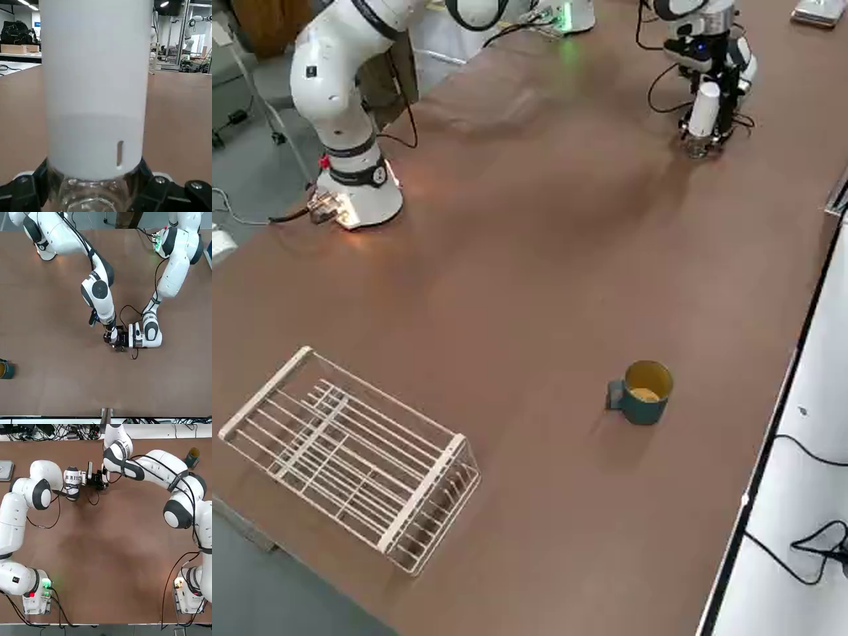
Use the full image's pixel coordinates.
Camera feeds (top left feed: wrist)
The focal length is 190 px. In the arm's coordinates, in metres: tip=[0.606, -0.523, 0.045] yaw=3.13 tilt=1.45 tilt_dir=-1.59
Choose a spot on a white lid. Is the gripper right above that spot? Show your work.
White lid: pixel (96, 85)
Spot straight below the gripper: (94, 207)
Error right in the image ≈ 0.001 m
Error up in the image ≈ -0.056 m (measured parallel to the ground, though from here the point appears above the landing spot)
Image right, in the arm's axes = (cos(yaw), sin(yaw)) = (cos(3.13), sin(3.13)) = (-1.000, 0.012)
Image up, in the arm's axes = (-sin(yaw), cos(yaw)) = (-0.012, -1.000)
Move = error right * image right + error up * image up = 0.001 * (-1.000, 0.012) + (-0.056) * (-0.012, -1.000) = (0.000, 0.056) m
New position = tip + move = (0.606, -0.523) + (0.000, 0.056) = (0.606, -0.467) m
Distance to move = sqrt(0.000^2 + 0.056^2) = 0.056 m
Lined up (within 0.02 m)? 0.056 >= 0.02, so no
